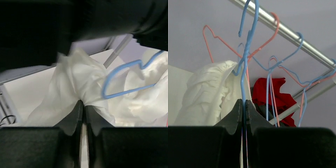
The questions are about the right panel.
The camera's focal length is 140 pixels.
Need to know the nearer one: the spot at (x=199, y=11) or the spot at (x=284, y=53). The spot at (x=199, y=11).
Along the viewing direction, how far away is the spot at (x=216, y=102)? 0.214 meters.
Give me the depth of the spot at (x=275, y=72). 0.869 meters.
distance from the spot at (x=284, y=53) to the spot at (x=275, y=72)? 0.147 meters.
